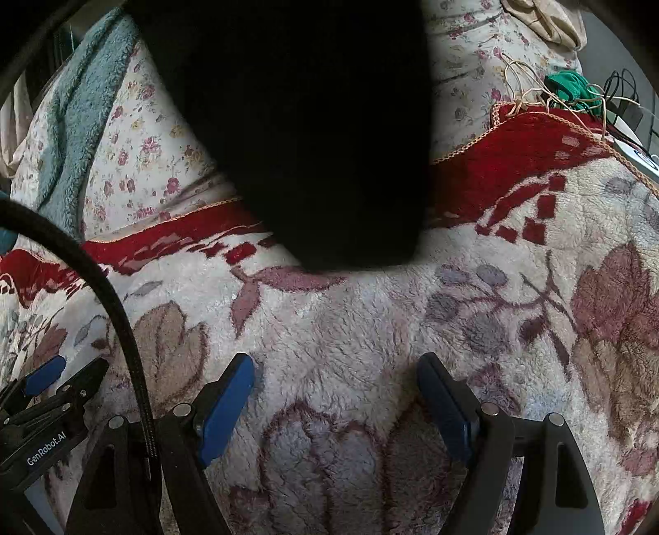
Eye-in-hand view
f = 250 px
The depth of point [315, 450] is 91 millimetres.
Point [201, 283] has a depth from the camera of 169 millimetres.
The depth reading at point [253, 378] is 109 millimetres.
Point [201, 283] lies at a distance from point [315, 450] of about 138 millimetres.
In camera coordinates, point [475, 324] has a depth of 125 millimetres.
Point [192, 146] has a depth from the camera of 265 millimetres.
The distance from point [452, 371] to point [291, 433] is 79 millimetres.
